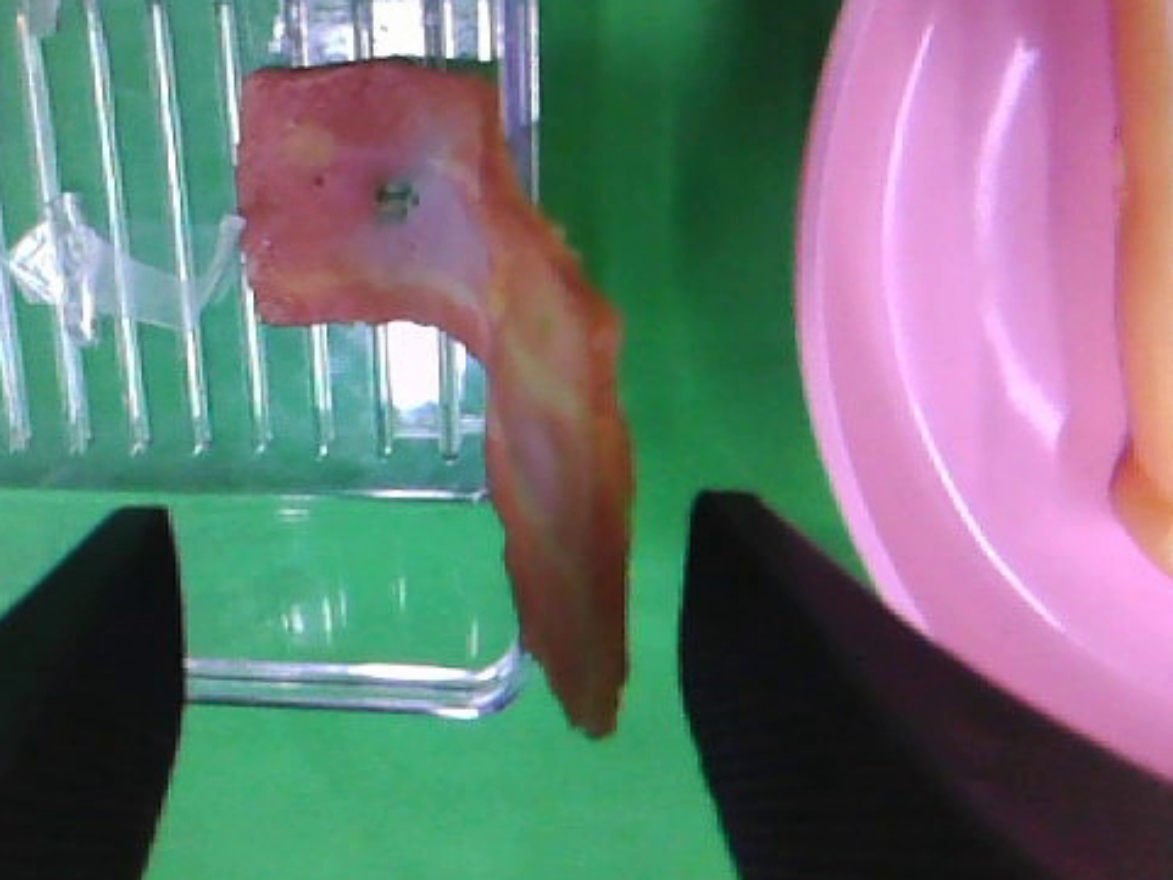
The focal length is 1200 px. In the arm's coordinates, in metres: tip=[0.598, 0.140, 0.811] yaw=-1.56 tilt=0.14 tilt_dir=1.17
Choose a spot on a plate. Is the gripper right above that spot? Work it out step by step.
Plate: pixel (954, 262)
Going straight down, the gripper lands at: (473, 338)
Offset right in the image ≈ 0.069 m
Offset up in the image ≈ 0.016 m
Image right, in the arm's axes = (cos(yaw), sin(yaw)) = (cos(-1.56), sin(-1.56)) = (0.011, -1.000)
Image up, in the arm's axes = (-sin(yaw), cos(yaw)) = (1.000, 0.011)
Move = offset right · image right + offset up · image up = 0.069 · (0.011, -1.000) + 0.016 · (1.000, 0.011) = (0.017, -0.069) m
Target = tip + move = (0.598, 0.140) + (0.017, -0.069) = (0.615, 0.071) m
Length of the move = √(0.017² + (-0.069)²) = 0.071 m
Lined up (within 0.02 m)? 0.071 ≥ 0.02, so no
